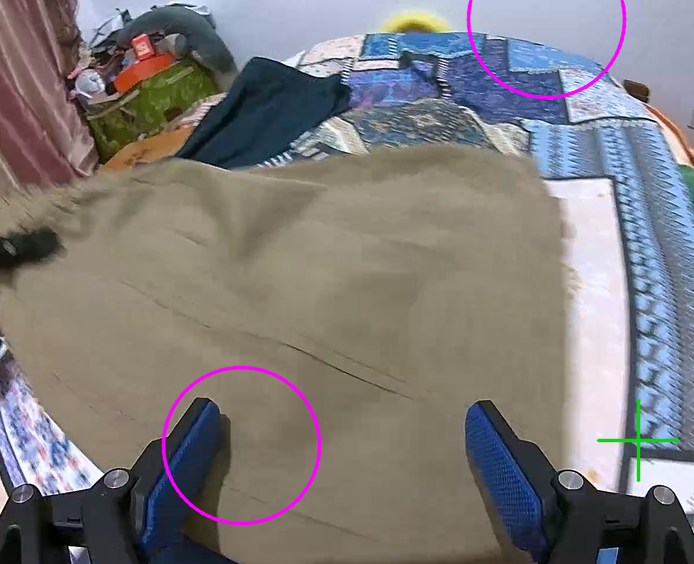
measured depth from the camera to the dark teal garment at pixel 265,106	480 mm
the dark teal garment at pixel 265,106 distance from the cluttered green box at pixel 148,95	1142 mm
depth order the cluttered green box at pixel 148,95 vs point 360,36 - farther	The cluttered green box at pixel 148,95
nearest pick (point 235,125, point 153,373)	Point 153,373
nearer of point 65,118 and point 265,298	Point 265,298
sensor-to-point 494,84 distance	474 mm
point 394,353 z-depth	129 mm
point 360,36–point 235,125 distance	411 mm
